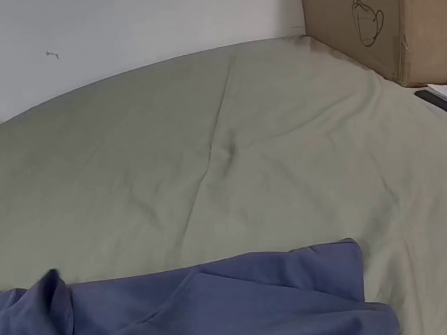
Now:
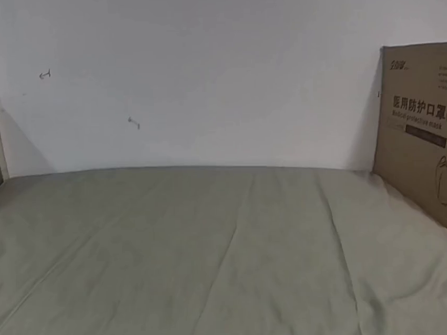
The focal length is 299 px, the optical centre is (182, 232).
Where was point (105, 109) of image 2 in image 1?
[25, 51]
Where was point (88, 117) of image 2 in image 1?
[13, 64]
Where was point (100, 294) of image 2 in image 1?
[3, 203]
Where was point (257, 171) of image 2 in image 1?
[175, 61]
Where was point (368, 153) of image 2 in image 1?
[296, 17]
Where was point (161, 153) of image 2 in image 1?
[86, 73]
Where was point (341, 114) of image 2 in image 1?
out of view
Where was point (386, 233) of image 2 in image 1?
[287, 83]
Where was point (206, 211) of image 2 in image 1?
[107, 110]
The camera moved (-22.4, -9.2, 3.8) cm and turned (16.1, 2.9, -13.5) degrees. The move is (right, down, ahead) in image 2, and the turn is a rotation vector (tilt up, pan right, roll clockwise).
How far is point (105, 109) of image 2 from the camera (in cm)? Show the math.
Same point in image 1: (25, 51)
Lens distortion: too large to triangulate
Depth by eye ≈ 101.7 cm
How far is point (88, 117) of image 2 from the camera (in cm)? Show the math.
Same point in image 1: (13, 64)
Lens distortion: too large to triangulate
Depth by eye ≈ 103.2 cm
